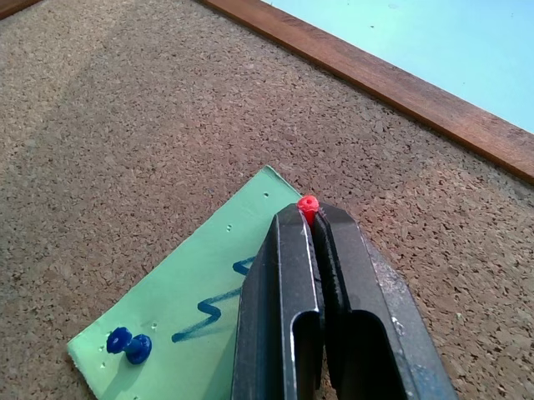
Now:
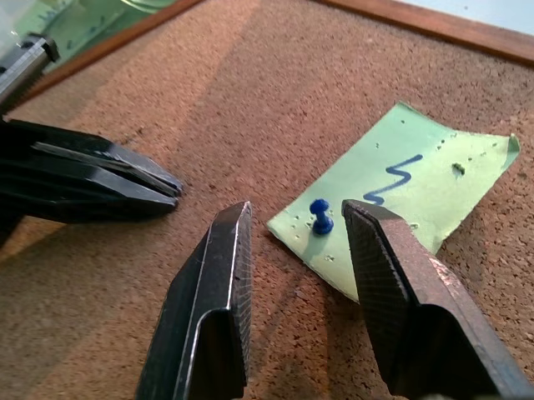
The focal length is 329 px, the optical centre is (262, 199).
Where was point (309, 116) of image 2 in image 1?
[157, 173]
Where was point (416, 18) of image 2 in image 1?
[307, 41]
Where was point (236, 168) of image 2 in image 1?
[53, 249]
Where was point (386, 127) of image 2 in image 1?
[244, 199]
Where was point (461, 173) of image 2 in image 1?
hidden
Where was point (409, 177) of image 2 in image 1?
hidden
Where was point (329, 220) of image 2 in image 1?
[145, 344]
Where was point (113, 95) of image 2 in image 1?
out of view
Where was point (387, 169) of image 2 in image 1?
[234, 265]
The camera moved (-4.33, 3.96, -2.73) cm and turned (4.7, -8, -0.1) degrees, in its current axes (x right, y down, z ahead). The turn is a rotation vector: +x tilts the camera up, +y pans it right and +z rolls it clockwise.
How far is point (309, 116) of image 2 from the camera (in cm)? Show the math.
Match in image 1: (157, 173)
Lens distortion: small
With the camera's turn undone = (157, 173) rotated by (-4.7, 8, 0.1) degrees = (206, 200)
Shift in x = 206 − 309 = -103 px
Pixels from centre = 206 − 262 = -56 px
Depth = (focal length × move right − pixels from centre × move ahead) / shift = (329 × (-4.33) − (-56) × (-2.73)) / (-103) = (-1424.57 − 152.88) / (-103) = -1577.45 / (-103) = 15.3 cm
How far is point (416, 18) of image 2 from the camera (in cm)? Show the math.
Match in image 1: (307, 41)
Lens distortion: small
With the camera's turn undone = (307, 41) rotated by (-4.7, 8, 0.1) degrees = (353, 69)
Shift in x = 353 − 416 = -63 px
Pixels from centre = 353 − 262 = 91 px
Depth = (focal length × move right − pixels from centre × move ahead) / shift = (329 × (-4.33) − 91 × (-2.73)) / (-63) = (-1424.57 − (-248.43)) / (-63) = -1176.14 / (-63) = 18.7 cm
